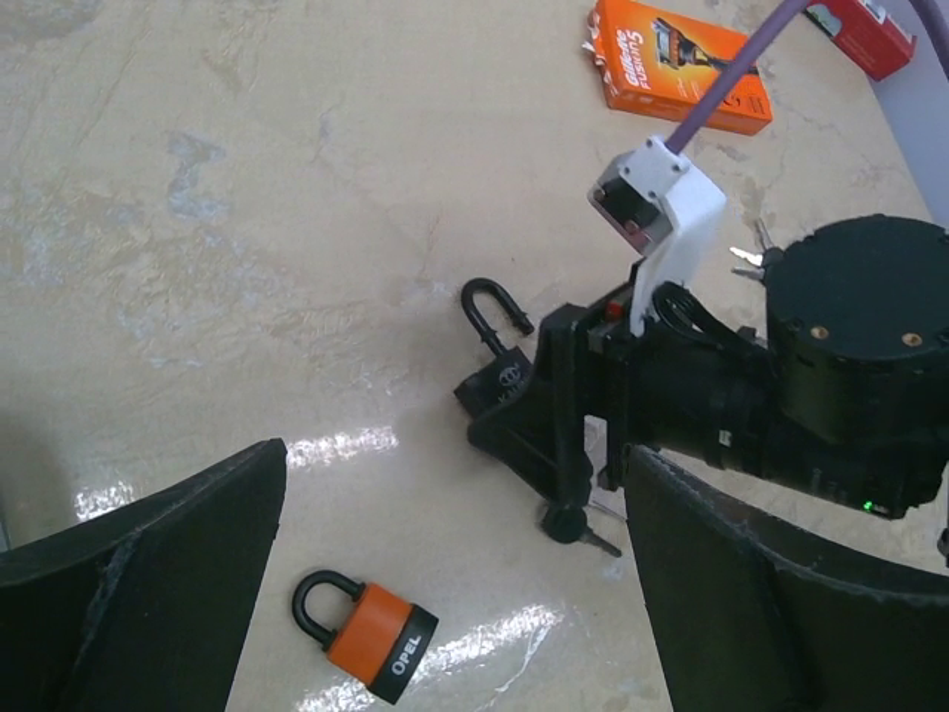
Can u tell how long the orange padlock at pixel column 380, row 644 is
Around 7.2 cm, longest side.
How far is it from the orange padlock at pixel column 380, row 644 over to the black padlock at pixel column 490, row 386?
About 15.1 cm.
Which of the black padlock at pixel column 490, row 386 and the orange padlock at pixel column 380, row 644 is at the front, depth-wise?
That would be the orange padlock.
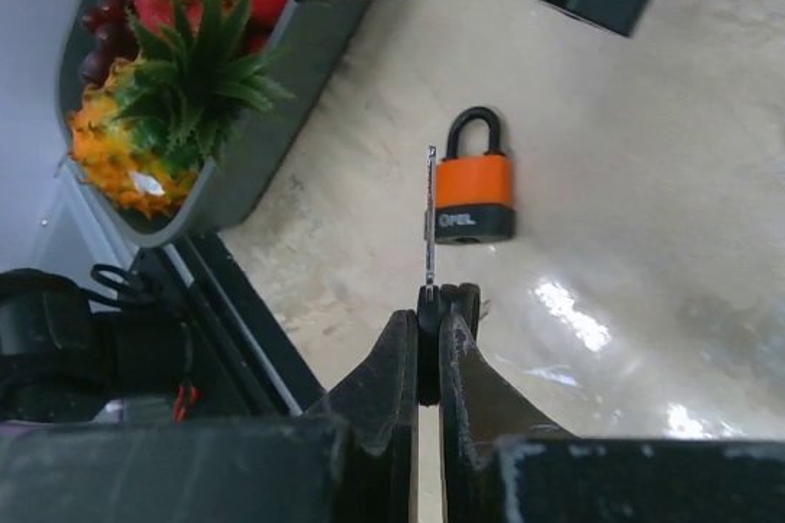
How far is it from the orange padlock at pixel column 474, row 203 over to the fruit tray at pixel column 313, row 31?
About 14.6 cm.
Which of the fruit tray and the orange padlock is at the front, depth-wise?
That would be the orange padlock.
